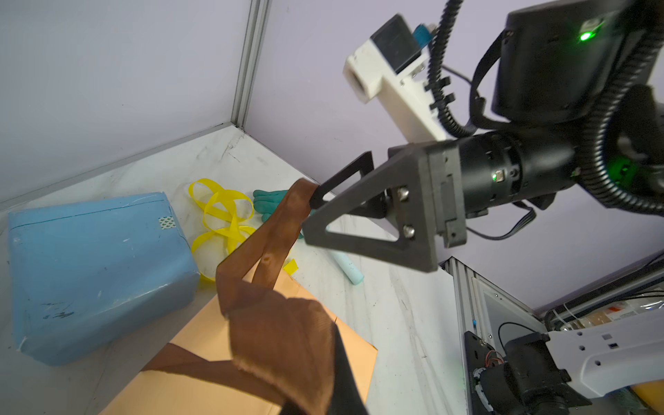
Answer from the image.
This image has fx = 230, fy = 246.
What is the depth value of the spot at pixel (547, 278), in cm? Roughly is fine.
It's 62 cm away.
What is the depth value of the spot at pixel (596, 98), in cm? Roughly is fine.
It's 15 cm away.
What is the depth value of the spot at pixel (580, 54), in cm? Roughly is fine.
It's 13 cm away.
